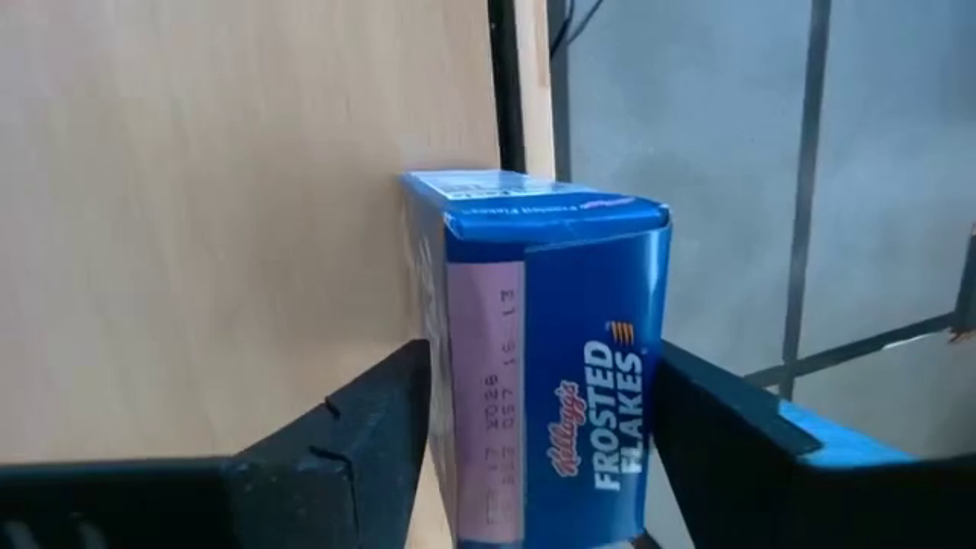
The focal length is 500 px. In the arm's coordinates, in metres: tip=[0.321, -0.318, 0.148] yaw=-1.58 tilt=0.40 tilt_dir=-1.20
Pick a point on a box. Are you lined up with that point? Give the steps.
Box: pixel (540, 250)
Where the gripper would land: (543, 358)
Error right in the image ≈ -0.010 m
Error up in the image ≈ 0.028 m
Image right, in the arm's axes = (cos(yaw), sin(yaw)) = (cos(-1.58), sin(-1.58)) = (-0.009, -1.000)
Image up, in the arm's axes = (-sin(yaw), cos(yaw)) = (1.000, -0.009)
Move = error right × image right + error up × image up = -0.010 × (-0.009, -1.000) + 0.028 × (1.000, -0.009) = (0.028, 0.010) m
Goal = tip + move = (0.321, -0.318) + (0.028, 0.010) = (0.349, -0.308) m
Length of the move = √(0.028² + 0.010²) = 0.030 m
Lined up (within 0.02 m)? 0.030 ≥ 0.02, so no
